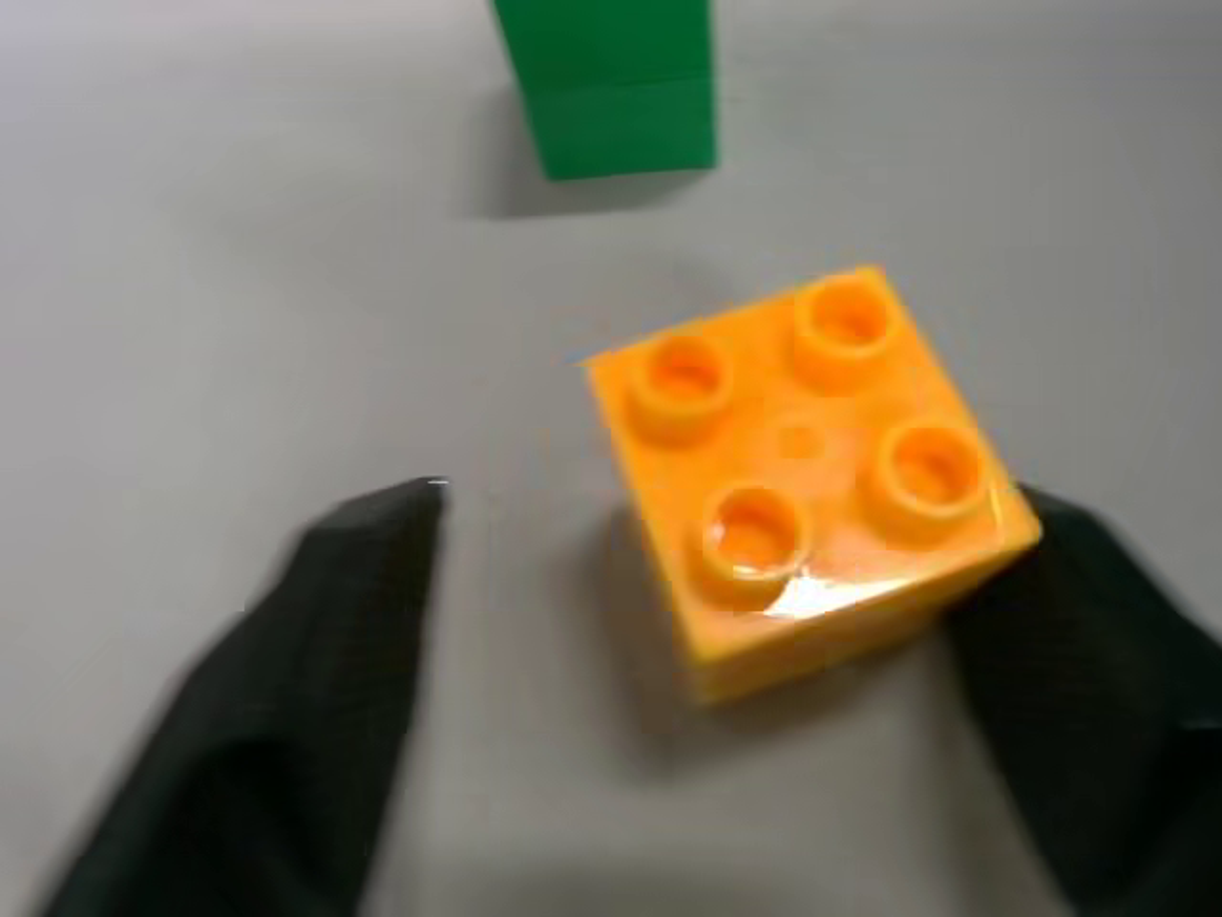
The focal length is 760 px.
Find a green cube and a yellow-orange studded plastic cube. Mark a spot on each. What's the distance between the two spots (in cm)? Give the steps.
Green cube: at (613, 71), depth ~ 11.3 cm
Yellow-orange studded plastic cube: at (825, 497), depth ~ 7.8 cm
Gap in the image plane ~ 6.7 cm
Depth gap = 11.3 - 7.8 = 3.5 cm
Straight-line distance = sqrt(gap in the image plane**2 + depth gap**2) = sqrt(6.7**2 + 3.5**2) = 7.6 cm
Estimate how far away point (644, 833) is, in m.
0.091
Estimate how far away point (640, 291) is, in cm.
12.7
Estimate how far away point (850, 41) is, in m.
0.141
